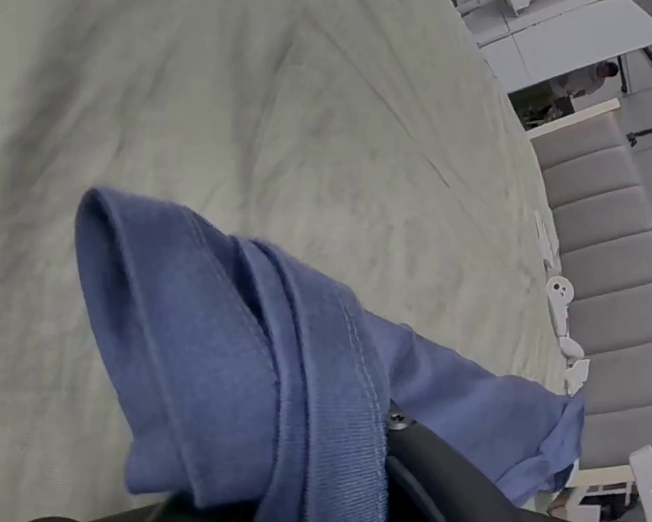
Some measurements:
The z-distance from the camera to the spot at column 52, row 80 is 7.8 centimeters.
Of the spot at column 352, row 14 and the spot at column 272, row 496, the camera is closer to the spot at column 272, row 496.
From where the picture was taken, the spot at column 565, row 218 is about 101.7 centimeters away.
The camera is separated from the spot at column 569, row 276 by 95.7 centimeters.
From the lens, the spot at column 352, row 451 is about 6.9 centimeters away.
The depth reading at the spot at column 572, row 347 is 78.0 centimeters.
